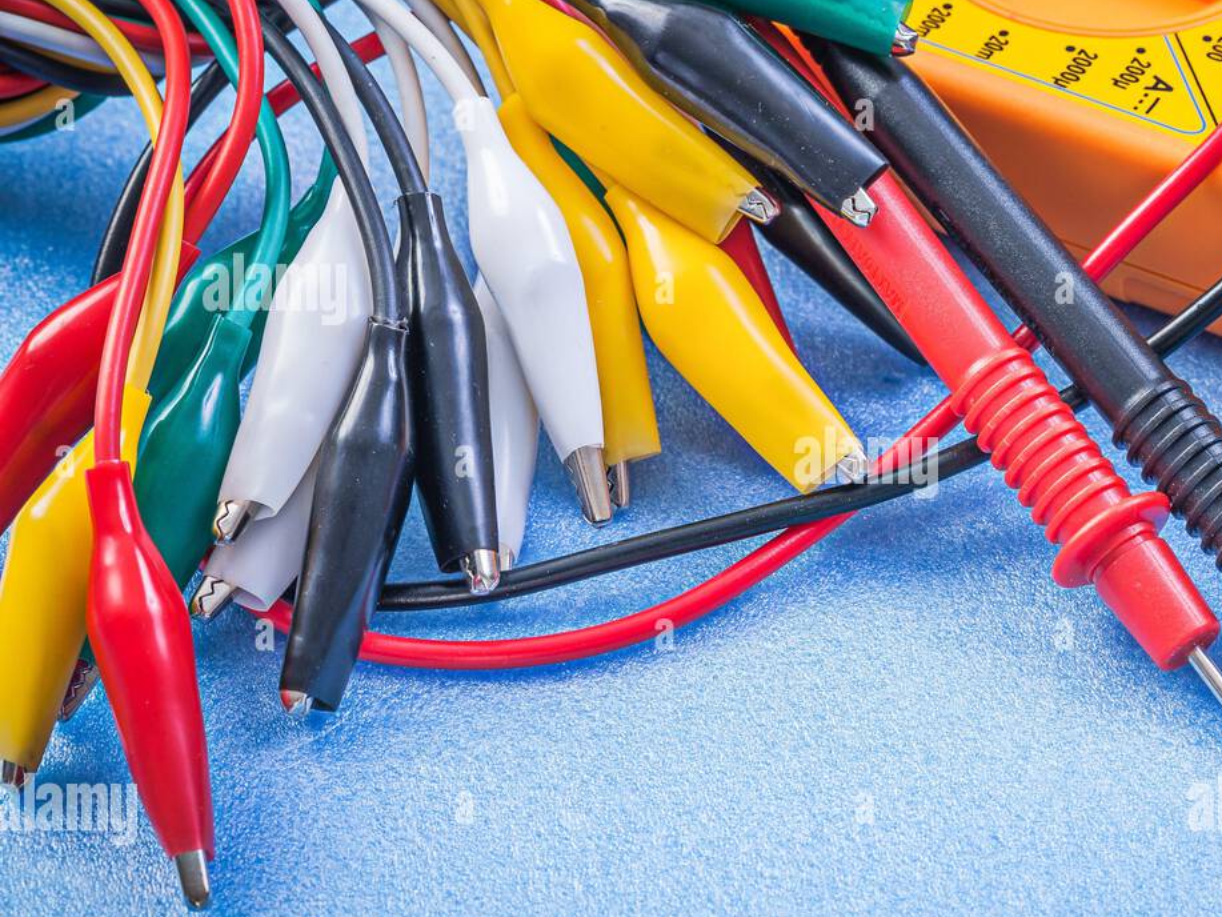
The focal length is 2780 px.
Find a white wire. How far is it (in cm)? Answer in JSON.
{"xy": [403, 81], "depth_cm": 31.0}
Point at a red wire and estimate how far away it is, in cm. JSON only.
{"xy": [145, 207], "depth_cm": 28.6}
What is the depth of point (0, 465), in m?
0.284
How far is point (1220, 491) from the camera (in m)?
0.285
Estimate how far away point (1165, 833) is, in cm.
28.8
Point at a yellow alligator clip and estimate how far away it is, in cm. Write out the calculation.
Pixel: (600, 291)
Endpoints: (520, 93), (652, 453)
Size in pixels = √((652 - 520)² + (453 - 93)²) = 383 px
Physical size ≈ 4.2 cm
Depth = focal length × physical size / size in pixels = 2780 × 4.2 / 383 = 30.5 cm
